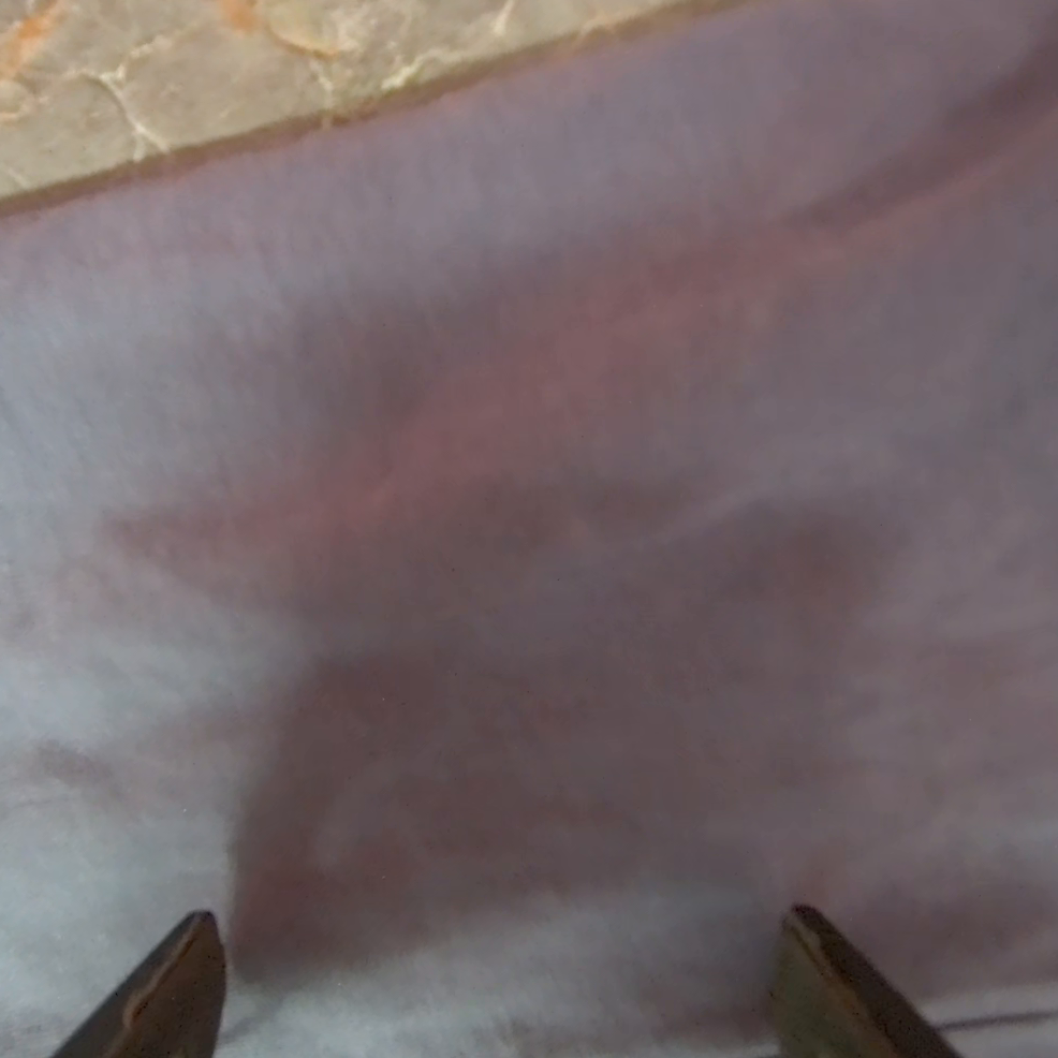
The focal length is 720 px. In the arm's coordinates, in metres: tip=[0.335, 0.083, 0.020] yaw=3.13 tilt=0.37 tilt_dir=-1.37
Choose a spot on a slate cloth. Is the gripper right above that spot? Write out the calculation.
Slate cloth: at (476, 478)
Where the gripper would land: (485, 918)
Offset right in the image ≈ -0.001 m
Offset up in the image ≈ 0.059 m
Image right, in the arm's axes = (cos(yaw), sin(yaw)) = (cos(3.13), sin(3.13)) = (-1.000, 0.012)
Image up, in the arm's axes = (-sin(yaw), cos(yaw)) = (-0.012, -1.000)
Move = offset right × image right + offset up × image up = -0.001 × (-1.000, 0.012) + 0.059 × (-0.012, -1.000) = (0.000, -0.059) m
Goal = tip + move = (0.335, 0.083) + (0.000, -0.059) = (0.335, 0.024) m
Distance to move = √(0.000² + (-0.059)²) = 0.059 m
Lined up (within 0.02 m)? 0.059 ≥ 0.02, so no
